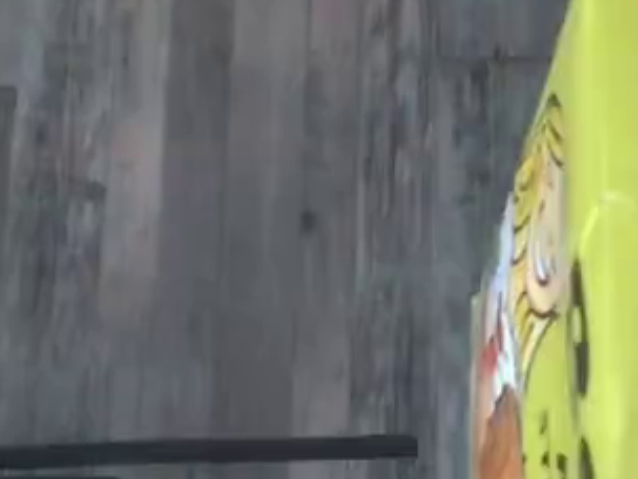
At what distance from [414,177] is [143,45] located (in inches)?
10.65

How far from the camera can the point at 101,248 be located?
3.588ft

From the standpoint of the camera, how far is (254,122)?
1122 mm

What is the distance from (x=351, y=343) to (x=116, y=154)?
26.6cm

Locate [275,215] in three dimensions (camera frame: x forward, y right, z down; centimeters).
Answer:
(109.0, -3.6, -2.0)

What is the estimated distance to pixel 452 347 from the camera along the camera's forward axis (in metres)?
1.036

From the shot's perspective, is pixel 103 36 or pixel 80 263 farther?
pixel 103 36

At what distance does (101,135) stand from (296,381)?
0.280 metres

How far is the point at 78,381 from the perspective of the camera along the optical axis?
41.53 inches

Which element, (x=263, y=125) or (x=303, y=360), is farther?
(x=263, y=125)

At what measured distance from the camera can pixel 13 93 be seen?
1154mm

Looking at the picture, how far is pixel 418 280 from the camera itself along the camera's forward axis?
3.473 ft

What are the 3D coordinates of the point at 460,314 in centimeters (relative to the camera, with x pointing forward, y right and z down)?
(104.4, 11.7, 6.2)

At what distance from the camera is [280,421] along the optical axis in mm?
1028

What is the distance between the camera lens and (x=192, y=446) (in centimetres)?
102.8

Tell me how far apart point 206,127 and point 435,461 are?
35.4 cm

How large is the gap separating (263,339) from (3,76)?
33.5cm

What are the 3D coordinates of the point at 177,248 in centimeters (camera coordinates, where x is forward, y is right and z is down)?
(108.7, -11.8, 0.8)

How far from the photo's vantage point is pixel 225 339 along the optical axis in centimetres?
105.6

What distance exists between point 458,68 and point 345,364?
287 mm
